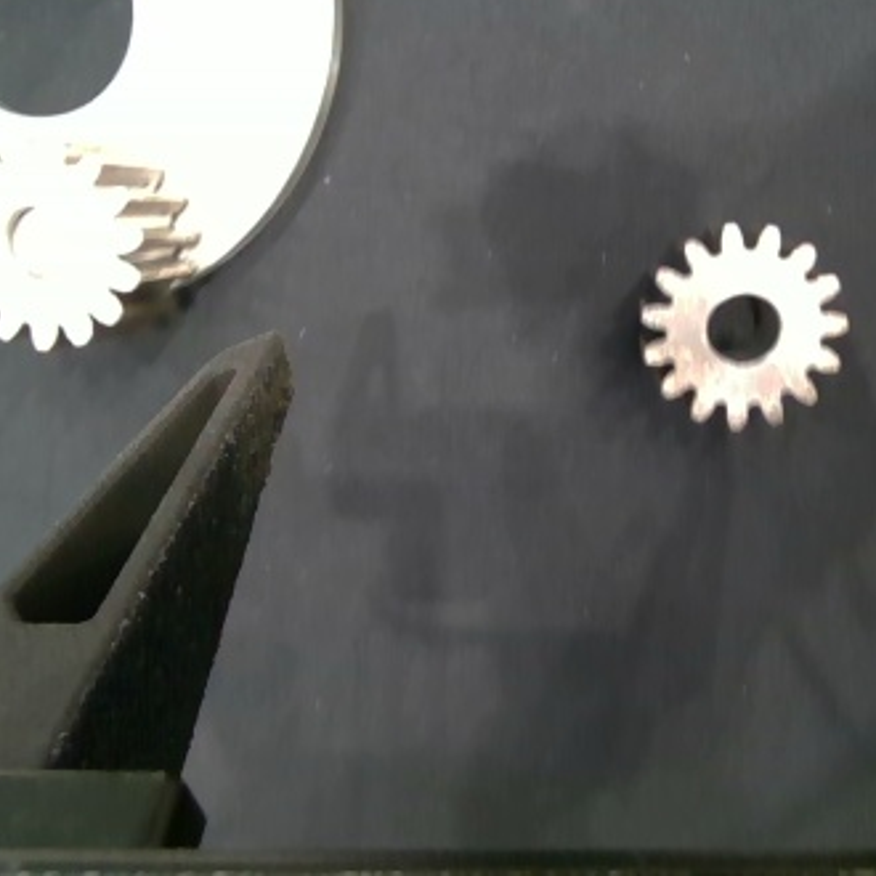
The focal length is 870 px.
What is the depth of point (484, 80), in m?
0.193
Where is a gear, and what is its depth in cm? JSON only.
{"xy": [733, 274], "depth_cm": 17.6}
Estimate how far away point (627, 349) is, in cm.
20.3
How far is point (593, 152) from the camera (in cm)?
19.5
